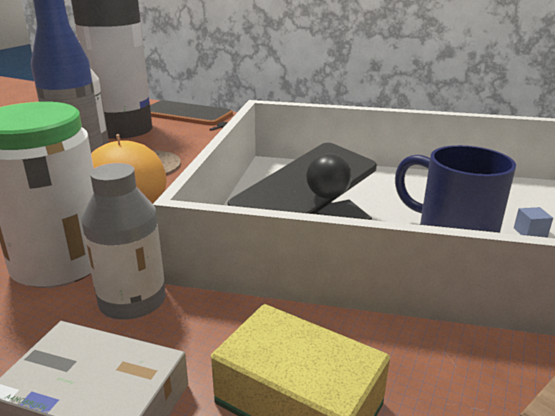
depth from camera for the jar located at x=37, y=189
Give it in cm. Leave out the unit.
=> 37.8
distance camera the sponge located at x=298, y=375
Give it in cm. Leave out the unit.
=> 28.5
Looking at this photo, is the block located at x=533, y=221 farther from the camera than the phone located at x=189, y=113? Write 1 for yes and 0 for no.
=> 0
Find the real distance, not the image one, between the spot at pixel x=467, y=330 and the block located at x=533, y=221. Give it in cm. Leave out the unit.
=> 16.2
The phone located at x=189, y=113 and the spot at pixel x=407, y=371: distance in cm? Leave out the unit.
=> 59.9
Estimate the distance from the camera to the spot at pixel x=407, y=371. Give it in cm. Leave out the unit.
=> 34.4
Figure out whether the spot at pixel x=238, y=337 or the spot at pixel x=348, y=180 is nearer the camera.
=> spot at pixel x=238, y=337
